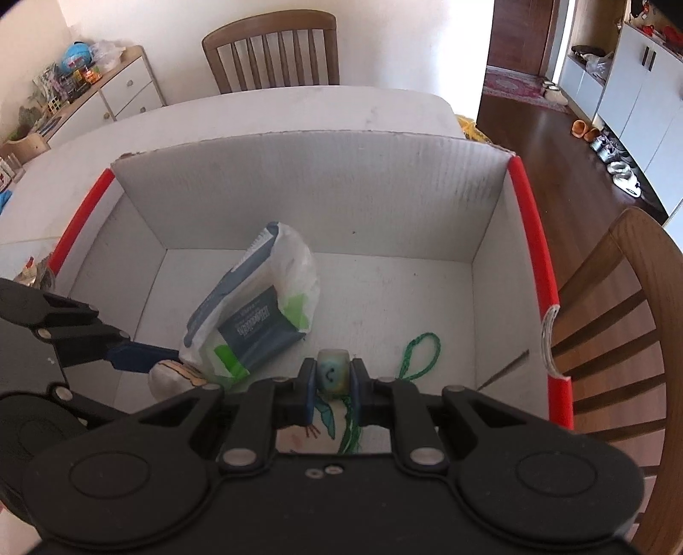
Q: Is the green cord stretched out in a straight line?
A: No, it's looped.
Q: How far are the small pale green block near 332,368 and the table near 299,111 from each other? (in metres) Return JSON.
A: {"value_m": 0.368}
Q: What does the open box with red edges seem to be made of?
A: It seems to be made of cardboard.
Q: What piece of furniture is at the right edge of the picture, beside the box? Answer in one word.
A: Chair
